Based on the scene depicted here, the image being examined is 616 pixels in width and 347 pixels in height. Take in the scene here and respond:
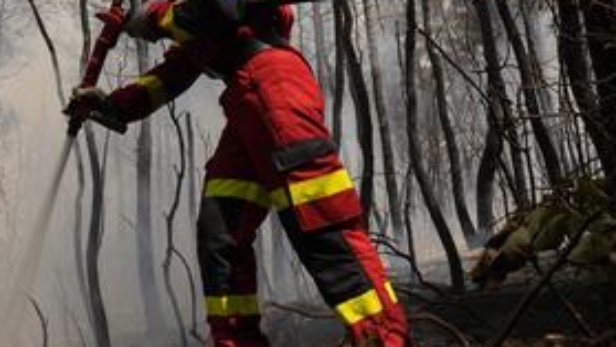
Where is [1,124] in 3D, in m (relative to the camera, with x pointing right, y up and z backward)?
(-12.27, 1.91, -24.96)

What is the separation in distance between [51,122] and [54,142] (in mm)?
919

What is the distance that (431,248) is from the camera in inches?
751

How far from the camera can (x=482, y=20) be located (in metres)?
6.19

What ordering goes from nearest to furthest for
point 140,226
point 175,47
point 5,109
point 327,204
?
point 327,204
point 175,47
point 140,226
point 5,109

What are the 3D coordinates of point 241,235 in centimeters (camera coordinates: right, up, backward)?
(-30, -27, -291)

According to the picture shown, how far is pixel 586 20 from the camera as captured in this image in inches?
125

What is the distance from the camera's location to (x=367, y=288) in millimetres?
2529

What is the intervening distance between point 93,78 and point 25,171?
24937 mm

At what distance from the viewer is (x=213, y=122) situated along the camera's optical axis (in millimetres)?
26607

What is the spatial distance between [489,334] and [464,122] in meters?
25.1

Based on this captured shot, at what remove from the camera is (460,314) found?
3.81m

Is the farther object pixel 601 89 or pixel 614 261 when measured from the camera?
pixel 601 89

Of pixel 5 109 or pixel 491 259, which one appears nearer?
pixel 491 259

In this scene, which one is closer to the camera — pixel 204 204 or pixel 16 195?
pixel 204 204

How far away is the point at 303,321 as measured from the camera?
5.52 m

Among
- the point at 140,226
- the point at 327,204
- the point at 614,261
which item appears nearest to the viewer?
the point at 614,261

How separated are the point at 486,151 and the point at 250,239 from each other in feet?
17.7

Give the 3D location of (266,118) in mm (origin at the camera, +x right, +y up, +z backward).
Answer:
(-178, 222, -2670)

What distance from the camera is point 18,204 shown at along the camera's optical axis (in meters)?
25.0

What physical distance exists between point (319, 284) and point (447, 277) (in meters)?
5.02

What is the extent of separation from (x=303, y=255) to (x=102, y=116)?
4.07 feet

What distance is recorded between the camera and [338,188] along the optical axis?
8.49ft
